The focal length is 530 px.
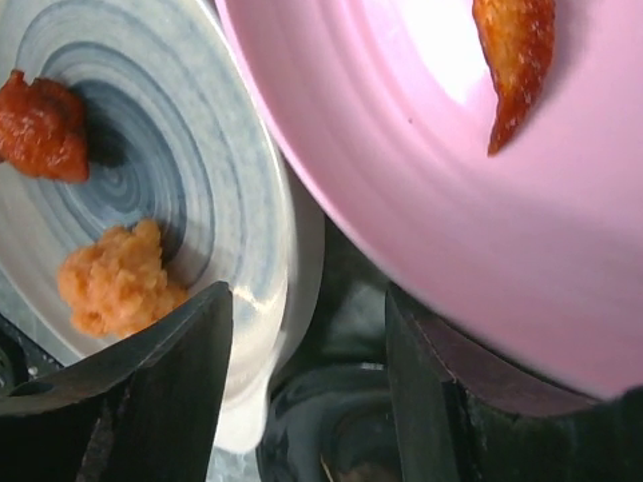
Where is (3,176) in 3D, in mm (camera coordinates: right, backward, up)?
(-143, -235, 29)

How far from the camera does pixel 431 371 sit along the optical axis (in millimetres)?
85

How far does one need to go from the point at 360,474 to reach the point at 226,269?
0.089 m

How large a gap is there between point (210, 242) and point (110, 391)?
110 mm

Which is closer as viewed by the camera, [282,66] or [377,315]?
[282,66]

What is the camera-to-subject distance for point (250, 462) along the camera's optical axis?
248 millimetres

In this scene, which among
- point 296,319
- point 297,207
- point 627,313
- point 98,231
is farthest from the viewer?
point 98,231

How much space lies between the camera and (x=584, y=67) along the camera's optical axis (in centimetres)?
10.5

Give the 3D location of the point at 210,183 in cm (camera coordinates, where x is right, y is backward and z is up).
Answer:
(-3.5, -16.8, 1.8)

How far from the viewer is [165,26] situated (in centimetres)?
15.0

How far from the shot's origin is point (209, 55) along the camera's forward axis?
14.7cm

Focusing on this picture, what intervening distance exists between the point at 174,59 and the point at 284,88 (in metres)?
0.052

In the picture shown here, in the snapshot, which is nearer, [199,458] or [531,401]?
[531,401]

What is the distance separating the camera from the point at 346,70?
0.123 m

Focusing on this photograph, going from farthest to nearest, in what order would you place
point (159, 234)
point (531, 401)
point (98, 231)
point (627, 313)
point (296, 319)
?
point (98, 231) > point (159, 234) > point (296, 319) > point (627, 313) > point (531, 401)

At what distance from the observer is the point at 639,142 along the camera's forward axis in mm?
104

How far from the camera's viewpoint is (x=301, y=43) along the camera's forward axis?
12.0 centimetres

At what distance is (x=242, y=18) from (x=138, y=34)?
59 mm

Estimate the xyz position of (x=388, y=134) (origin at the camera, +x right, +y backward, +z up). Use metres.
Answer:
(0.016, -0.126, 0.026)

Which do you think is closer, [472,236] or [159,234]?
[472,236]

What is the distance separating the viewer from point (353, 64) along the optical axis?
0.124m
